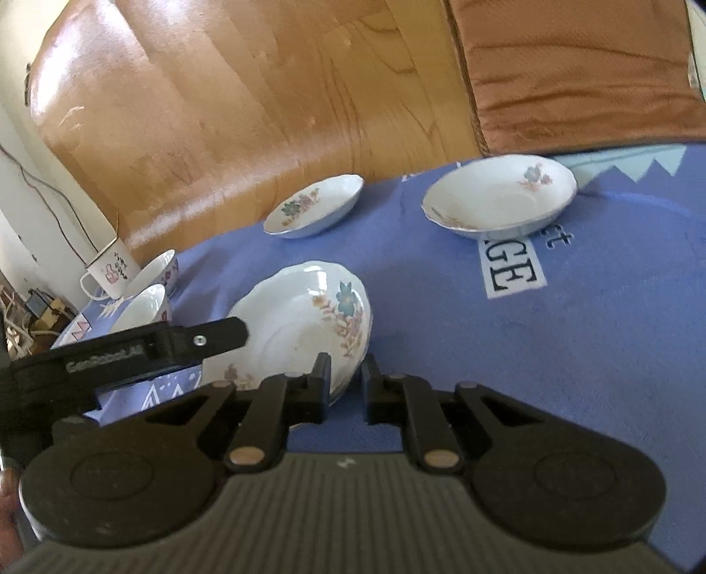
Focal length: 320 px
Range to the surface at <400, 243>?
It's about 24.5 centimeters away.

Find a white enamel mug. Give the pixel, then the depth in centimeters.
<108, 272>, 46.5 centimeters

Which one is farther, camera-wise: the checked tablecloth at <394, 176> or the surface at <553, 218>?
This image doesn't seem to have a checked tablecloth in it.

Which one's further back, the blue patterned tablecloth at <574, 353> or the surface at <351, 296>?
My answer is the surface at <351, 296>.

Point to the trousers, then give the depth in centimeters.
No trousers in view, so I can't say.

Tell which is farther away: the surface at <163, 380> or the surface at <151, 212>.
That's the surface at <151, 212>.

